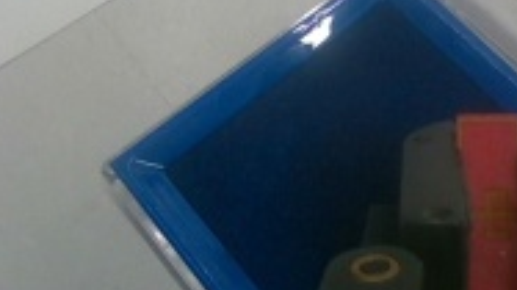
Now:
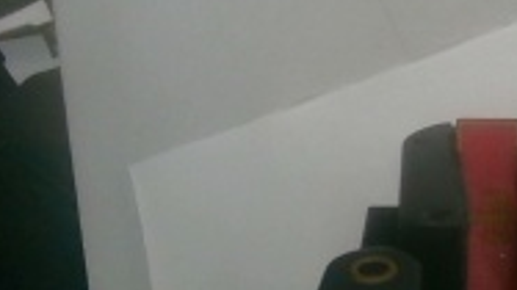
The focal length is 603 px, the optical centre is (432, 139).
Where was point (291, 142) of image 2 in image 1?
out of view
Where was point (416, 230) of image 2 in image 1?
on the gripper
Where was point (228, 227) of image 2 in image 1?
out of view
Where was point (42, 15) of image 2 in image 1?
out of view
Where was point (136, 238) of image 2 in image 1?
out of view
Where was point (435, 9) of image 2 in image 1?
out of view
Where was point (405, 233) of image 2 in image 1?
on the gripper
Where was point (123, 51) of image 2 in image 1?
out of view
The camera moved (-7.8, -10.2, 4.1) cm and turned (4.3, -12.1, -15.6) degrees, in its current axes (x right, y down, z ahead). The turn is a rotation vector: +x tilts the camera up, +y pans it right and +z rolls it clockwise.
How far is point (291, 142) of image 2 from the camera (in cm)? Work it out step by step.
Same point in image 1: out of view, so can't triangulate
Depth by eye ≈ 17.7 cm
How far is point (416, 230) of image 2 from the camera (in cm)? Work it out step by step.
Same point in image 1: it moves with the camera, so can't triangulate
Depth by eye ≈ 7.8 cm
